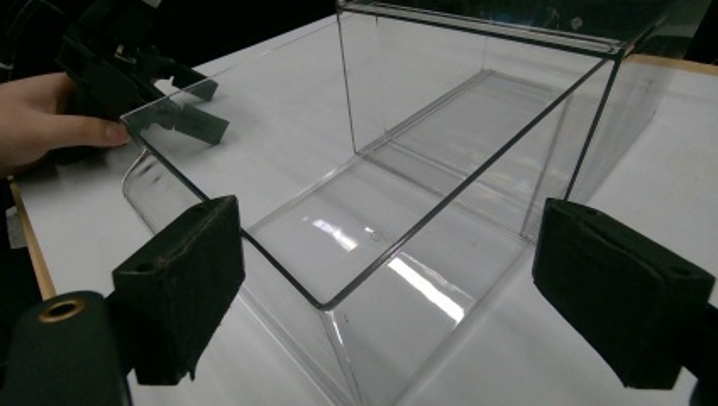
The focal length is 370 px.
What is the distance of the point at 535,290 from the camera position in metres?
0.19

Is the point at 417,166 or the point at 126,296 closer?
the point at 126,296

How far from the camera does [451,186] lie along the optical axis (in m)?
0.26

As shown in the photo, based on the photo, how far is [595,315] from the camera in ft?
0.25

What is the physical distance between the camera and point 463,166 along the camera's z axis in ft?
0.88

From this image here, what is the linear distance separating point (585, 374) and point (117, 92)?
0.34 metres

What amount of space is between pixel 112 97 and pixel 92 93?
0.02 meters

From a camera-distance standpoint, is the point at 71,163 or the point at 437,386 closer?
the point at 437,386

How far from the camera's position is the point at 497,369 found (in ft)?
0.54

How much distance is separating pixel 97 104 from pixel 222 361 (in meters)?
0.24

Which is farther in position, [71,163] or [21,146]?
[71,163]

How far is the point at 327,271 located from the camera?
0.21 m

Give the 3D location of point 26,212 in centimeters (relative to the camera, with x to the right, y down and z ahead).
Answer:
(-25.8, 0.8, 28.4)

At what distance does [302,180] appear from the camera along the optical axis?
0.28 m

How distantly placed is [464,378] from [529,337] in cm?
3.8

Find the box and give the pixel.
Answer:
(473, 109)

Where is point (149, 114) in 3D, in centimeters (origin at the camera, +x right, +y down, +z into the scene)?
(-12.3, -5.2, 21.6)

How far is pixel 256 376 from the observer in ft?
0.57
